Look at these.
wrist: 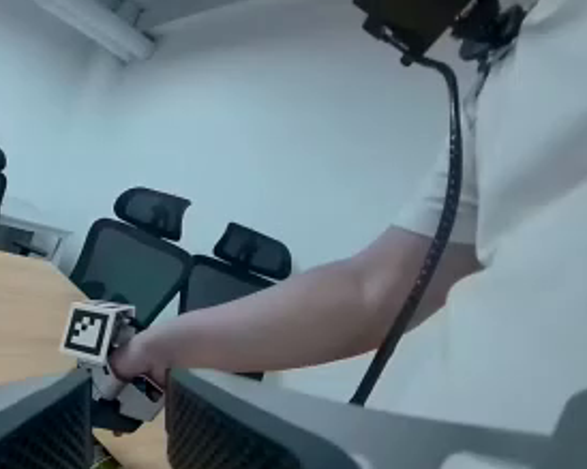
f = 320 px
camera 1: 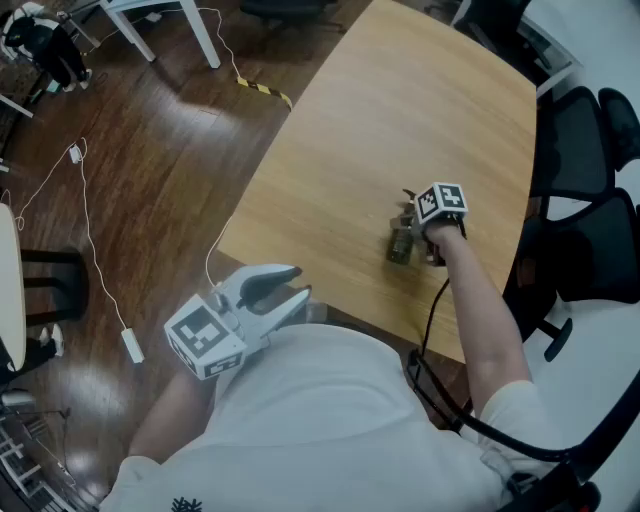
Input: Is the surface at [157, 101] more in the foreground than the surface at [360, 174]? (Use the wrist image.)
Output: Nope.
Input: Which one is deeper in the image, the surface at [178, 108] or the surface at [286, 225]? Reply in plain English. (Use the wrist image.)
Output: The farther one is the surface at [178, 108].
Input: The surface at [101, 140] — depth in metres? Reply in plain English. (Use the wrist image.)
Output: It's about 1.95 m away.
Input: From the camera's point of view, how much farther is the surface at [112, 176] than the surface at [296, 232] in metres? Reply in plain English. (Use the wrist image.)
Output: That's about 0.54 m.
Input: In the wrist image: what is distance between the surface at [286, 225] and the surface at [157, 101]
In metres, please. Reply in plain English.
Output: Close to 1.22 m.
